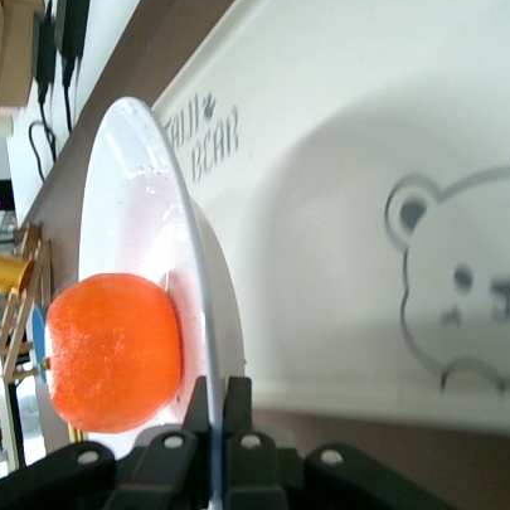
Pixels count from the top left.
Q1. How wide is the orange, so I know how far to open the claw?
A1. approx. 5.9 centimeters

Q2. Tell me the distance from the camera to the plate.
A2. approx. 22.6 centimeters

